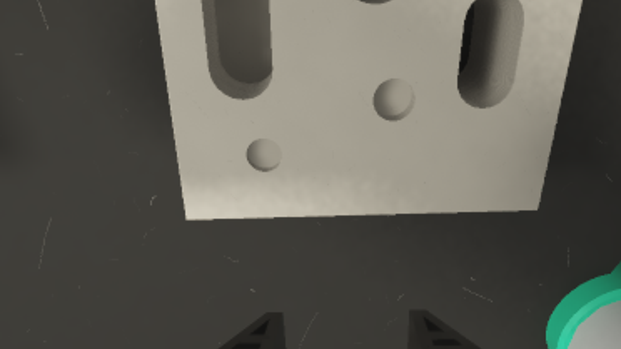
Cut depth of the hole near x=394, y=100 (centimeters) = 0.8 cm
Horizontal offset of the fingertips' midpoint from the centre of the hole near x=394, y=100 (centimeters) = 4.1 cm
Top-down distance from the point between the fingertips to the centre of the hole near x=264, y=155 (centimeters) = 2.6 cm
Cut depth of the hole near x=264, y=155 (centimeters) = 0.5 cm
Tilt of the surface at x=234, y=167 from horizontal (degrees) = 0 degrees
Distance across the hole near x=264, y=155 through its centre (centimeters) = 1.5 cm
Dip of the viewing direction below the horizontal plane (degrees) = 68 degrees
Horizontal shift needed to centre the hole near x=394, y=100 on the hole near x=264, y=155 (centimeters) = 6.1 cm
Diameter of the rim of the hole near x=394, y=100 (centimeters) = 1.8 cm
